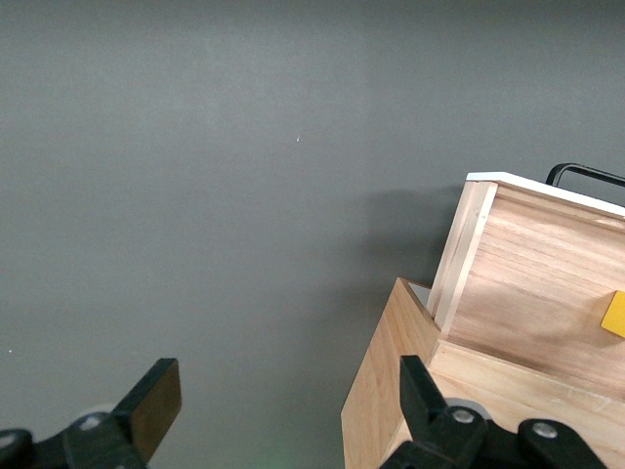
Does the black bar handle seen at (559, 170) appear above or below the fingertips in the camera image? In the camera image, the black bar handle seen at (559, 170) is above the fingertips.
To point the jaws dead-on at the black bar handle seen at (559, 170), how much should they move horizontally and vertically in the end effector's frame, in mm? You'd move 267 millimeters to the right and 113 millimeters up.
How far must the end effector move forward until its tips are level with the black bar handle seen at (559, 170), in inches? That'd be 9.6 inches.
